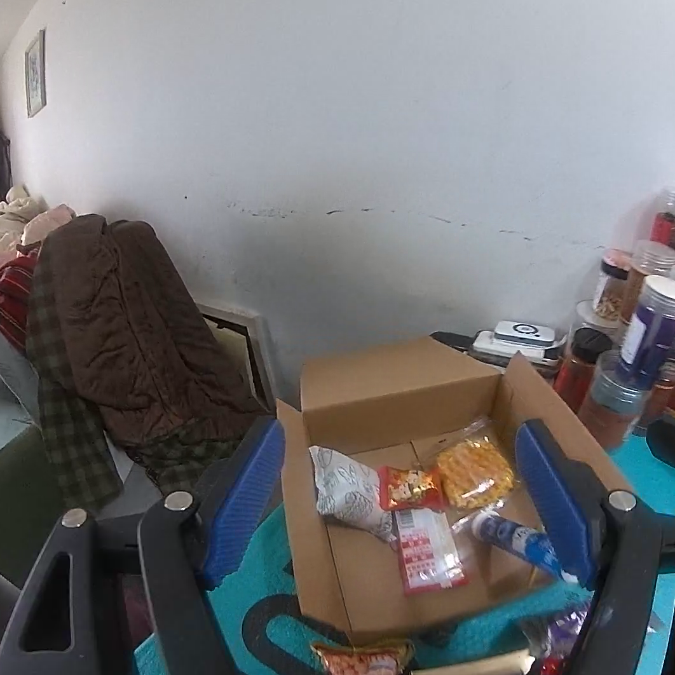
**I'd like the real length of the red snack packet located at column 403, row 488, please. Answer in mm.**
I make the red snack packet located at column 403, row 488 about 60mm.

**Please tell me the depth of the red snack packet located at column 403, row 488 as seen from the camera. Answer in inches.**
Depth: 14.0in.

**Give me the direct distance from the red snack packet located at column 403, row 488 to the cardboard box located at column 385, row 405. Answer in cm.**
Somewhere around 9.6cm.

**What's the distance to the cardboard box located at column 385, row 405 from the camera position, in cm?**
Depth: 41.6cm.

